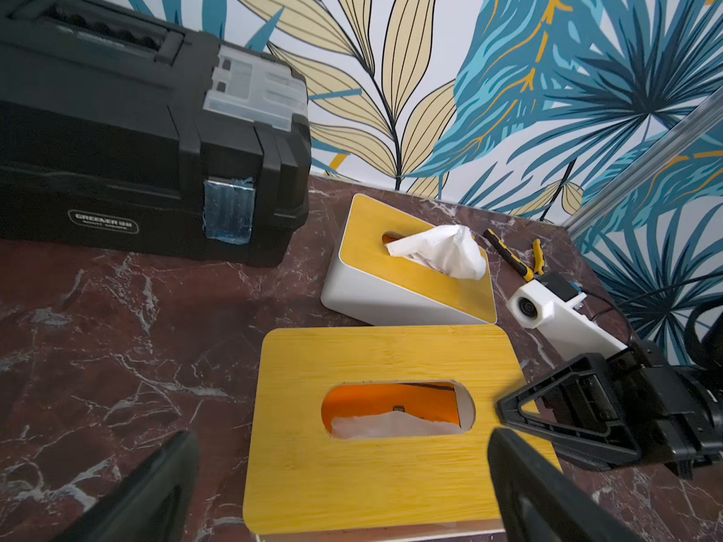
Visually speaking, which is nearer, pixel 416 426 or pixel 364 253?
pixel 416 426

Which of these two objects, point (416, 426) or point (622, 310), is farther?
point (622, 310)

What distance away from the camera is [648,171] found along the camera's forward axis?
2.392 ft

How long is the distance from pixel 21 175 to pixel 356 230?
0.32 metres

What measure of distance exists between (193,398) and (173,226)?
16.9 cm

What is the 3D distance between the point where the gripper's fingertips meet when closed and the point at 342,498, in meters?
0.12

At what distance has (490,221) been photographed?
0.71m

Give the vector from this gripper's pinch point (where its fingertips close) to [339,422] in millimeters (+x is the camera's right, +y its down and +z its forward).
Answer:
(-13, 70, 161)

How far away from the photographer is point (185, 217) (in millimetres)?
304

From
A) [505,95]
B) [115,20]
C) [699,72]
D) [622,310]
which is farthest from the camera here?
[622,310]

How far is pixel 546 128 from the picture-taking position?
62.9 cm

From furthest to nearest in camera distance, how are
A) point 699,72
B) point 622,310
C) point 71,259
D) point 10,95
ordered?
point 622,310 > point 699,72 > point 71,259 > point 10,95

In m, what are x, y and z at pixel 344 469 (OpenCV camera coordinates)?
(-0.012, 0.119, 0.195)

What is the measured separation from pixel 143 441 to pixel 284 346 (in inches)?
6.35

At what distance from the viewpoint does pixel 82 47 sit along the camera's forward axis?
24.5 centimetres

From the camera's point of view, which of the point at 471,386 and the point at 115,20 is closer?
the point at 471,386

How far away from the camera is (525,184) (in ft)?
2.42

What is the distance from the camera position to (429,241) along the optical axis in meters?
0.35

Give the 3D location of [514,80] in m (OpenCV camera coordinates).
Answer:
(0.263, -0.309, 0.543)

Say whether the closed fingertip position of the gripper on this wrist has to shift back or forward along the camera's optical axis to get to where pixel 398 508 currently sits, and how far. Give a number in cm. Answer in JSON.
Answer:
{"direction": "forward", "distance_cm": 9.2}

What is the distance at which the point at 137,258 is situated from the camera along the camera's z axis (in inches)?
13.67

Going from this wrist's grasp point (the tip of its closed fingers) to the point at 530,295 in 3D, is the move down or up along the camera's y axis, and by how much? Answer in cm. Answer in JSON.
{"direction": "up", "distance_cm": 3.0}

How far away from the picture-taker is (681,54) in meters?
0.57

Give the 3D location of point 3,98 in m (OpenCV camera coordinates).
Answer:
(-0.263, -0.119, 0.205)

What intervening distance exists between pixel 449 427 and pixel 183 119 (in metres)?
0.34

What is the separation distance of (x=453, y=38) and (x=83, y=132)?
494 mm
